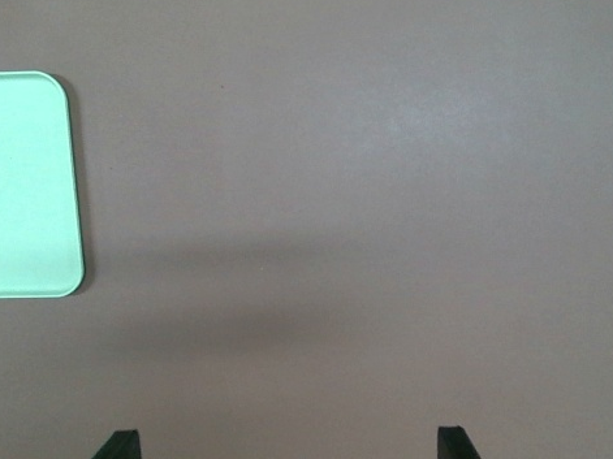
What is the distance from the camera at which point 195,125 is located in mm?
593

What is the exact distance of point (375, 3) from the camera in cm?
56.4

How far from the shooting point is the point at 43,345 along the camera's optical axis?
636mm

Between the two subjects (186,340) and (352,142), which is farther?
(186,340)

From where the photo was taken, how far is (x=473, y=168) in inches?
22.67

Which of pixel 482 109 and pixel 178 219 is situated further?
pixel 178 219

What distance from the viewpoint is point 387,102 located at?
57.5 cm

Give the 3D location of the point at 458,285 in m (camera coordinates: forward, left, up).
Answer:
(0.591, -0.181, -0.067)

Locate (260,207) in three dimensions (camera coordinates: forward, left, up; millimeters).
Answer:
(598, 53, 26)

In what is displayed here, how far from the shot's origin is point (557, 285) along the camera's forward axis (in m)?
0.583

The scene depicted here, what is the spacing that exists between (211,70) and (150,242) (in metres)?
0.214

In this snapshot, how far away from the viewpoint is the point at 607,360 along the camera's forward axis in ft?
1.929

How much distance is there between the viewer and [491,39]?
0.560m

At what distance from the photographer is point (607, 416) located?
0.595 m

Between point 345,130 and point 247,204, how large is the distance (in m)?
0.142

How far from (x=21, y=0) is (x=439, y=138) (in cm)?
50.1

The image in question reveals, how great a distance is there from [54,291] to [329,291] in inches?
13.34

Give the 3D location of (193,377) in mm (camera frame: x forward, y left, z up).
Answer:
(627, 141, -186)

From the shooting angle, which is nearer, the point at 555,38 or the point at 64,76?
the point at 555,38

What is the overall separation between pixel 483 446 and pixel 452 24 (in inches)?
19.94

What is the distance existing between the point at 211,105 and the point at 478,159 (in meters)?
0.312
